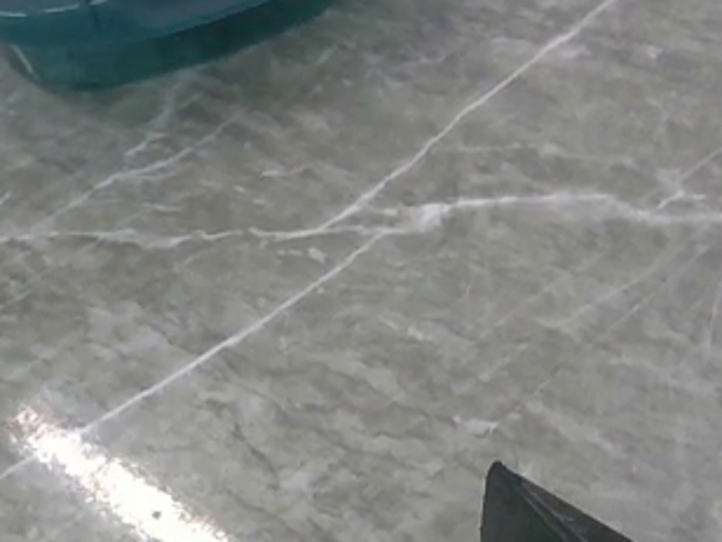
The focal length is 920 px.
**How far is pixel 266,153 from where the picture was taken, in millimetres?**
The distance from the camera to pixel 266,153 is 449mm.

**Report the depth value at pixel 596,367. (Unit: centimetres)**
From the viewpoint of this photo, pixel 596,367 is 39.6cm away.

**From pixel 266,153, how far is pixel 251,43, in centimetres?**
The estimated distance from pixel 251,43 to pixel 266,153 is 7.0cm.

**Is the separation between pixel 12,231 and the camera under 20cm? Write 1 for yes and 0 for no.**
0

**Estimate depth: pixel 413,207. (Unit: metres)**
The distance from the camera to pixel 413,207 is 0.435m.

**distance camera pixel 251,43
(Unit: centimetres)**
In this image, the depth of pixel 251,43 is roughly 48.3cm.

